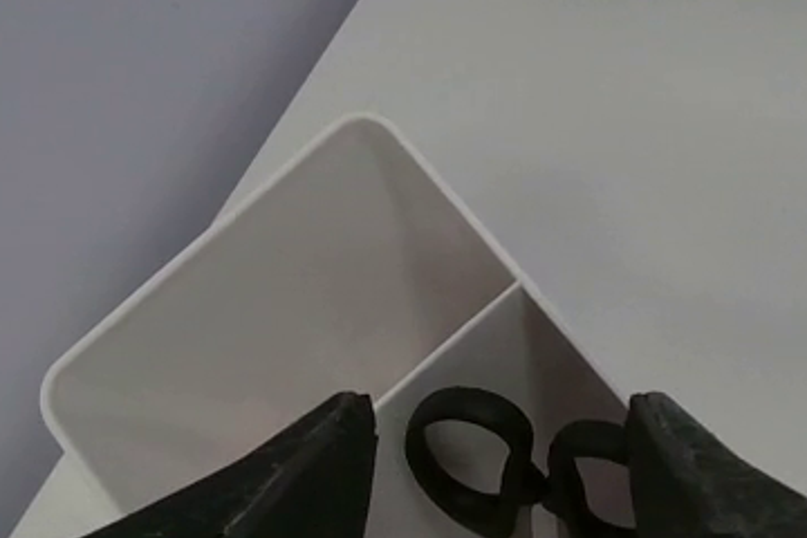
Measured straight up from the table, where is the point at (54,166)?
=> 57 millimetres
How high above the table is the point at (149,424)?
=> 109 millimetres
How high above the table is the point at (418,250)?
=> 90 millimetres
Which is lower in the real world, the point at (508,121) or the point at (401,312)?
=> the point at (508,121)
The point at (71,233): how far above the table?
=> 34 millimetres
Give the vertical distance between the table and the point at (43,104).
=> 75 millimetres
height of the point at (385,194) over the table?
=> 108 millimetres
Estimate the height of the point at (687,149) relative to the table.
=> 0 millimetres
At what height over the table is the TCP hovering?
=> 120 millimetres
